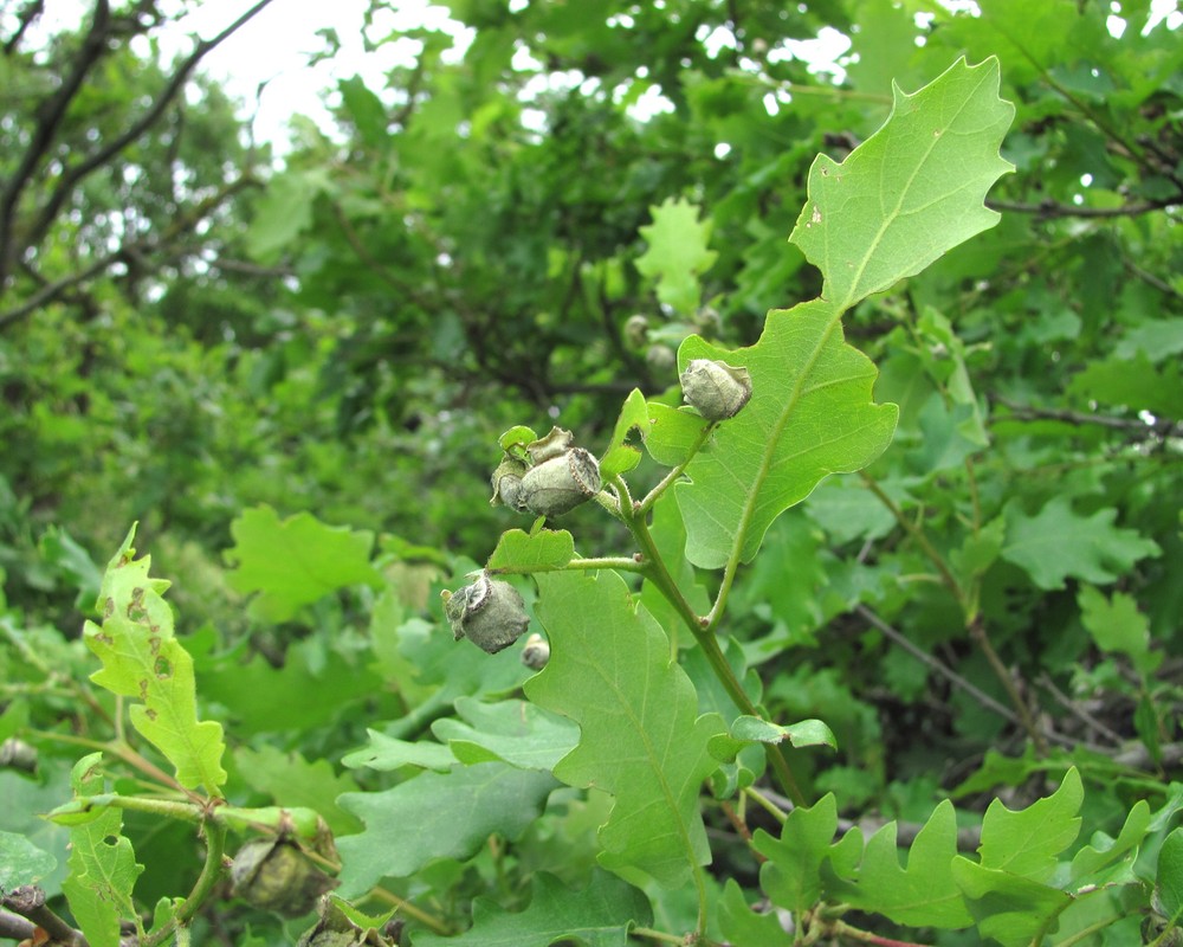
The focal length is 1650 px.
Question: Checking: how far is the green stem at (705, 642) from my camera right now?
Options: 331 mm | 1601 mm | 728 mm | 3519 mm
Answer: 331 mm

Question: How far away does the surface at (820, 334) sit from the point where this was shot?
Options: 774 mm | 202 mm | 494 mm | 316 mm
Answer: 316 mm

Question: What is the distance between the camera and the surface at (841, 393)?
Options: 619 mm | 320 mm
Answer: 320 mm

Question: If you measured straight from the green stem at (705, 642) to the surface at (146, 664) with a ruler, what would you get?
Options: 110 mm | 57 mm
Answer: 110 mm

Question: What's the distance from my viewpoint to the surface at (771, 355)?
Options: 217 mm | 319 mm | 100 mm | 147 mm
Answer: 319 mm

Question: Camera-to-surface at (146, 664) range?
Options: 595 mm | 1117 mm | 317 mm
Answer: 317 mm

